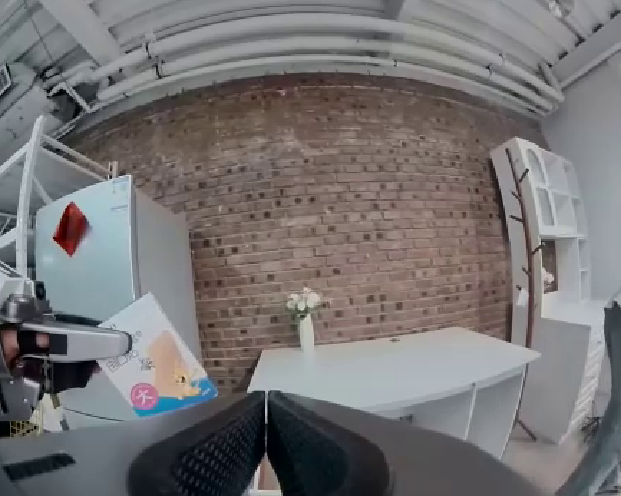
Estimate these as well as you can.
1. Tell which is farther away: point column 303, row 423 or point column 155, row 149. Format: JSON
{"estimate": "point column 155, row 149"}
2. Tell which is farther away: point column 449, row 144 or point column 409, row 334. Format: JSON
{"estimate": "point column 449, row 144"}
3. Estimate the distance from the camera to point column 390, row 129. Measure in m. Format: JSON
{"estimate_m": 1.39}
4. Estimate how far point column 390, row 129 lies from point column 409, row 334 in the physical scene. Measure in m. Format: JSON
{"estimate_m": 1.27}
5. How far back from the lens is point column 364, row 141 in m? Format: JSON
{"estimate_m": 1.35}
6. distance camera point column 339, row 126
Measure in m. Format: JSON
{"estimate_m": 1.34}
